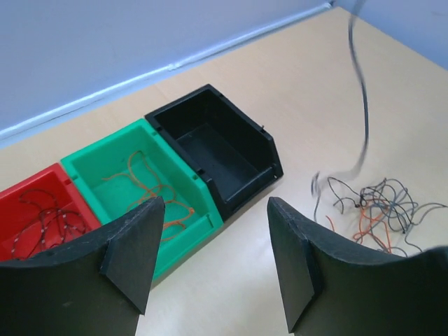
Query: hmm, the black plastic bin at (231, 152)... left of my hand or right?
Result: right
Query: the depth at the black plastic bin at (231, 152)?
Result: about 456 millimeters
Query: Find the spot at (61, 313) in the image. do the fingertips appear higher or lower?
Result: higher
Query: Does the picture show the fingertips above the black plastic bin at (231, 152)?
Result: no
